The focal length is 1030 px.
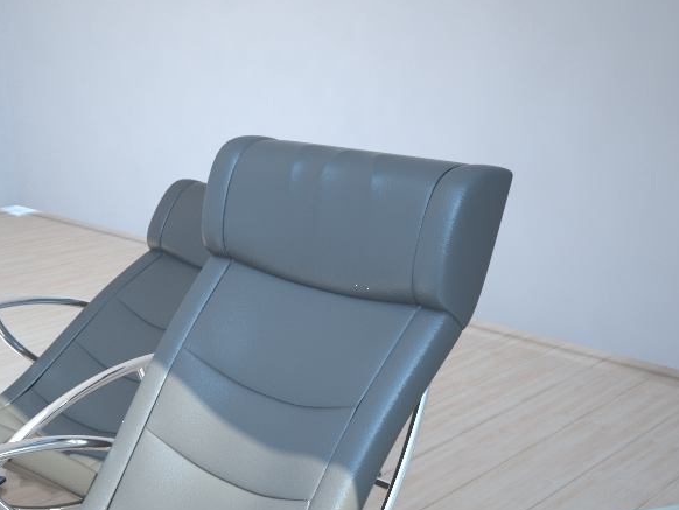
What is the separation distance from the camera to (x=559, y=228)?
4600mm

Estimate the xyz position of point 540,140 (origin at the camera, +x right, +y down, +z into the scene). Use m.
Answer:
(0.89, -0.50, 4.58)

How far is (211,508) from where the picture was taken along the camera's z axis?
6.97ft

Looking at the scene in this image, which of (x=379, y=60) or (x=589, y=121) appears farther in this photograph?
(x=379, y=60)

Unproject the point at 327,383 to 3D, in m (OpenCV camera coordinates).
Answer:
(-0.02, 0.26, 2.09)

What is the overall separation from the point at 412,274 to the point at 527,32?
278cm

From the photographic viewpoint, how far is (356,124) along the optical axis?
5302 millimetres

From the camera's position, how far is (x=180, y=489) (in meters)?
2.19

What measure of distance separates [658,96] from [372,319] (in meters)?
2.51

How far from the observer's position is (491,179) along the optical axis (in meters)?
2.02

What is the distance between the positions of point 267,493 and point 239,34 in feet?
13.4

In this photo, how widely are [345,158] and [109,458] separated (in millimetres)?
849

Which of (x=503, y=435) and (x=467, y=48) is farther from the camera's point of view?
(x=467, y=48)

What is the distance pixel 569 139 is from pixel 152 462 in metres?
2.81

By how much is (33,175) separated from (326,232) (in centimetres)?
578

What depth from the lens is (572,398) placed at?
13.6 feet

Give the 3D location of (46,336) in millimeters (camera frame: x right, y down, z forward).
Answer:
(-1401, 390, 4918)

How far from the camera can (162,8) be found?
6171mm

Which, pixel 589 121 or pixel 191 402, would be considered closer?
pixel 191 402

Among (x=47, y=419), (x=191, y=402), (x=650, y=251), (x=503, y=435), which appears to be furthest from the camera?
(x=650, y=251)

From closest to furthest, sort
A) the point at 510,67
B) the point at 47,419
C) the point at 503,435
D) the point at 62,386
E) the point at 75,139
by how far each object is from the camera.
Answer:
the point at 47,419 < the point at 62,386 < the point at 503,435 < the point at 510,67 < the point at 75,139

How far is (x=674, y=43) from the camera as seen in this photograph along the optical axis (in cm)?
409

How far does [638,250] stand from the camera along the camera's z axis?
14.3ft
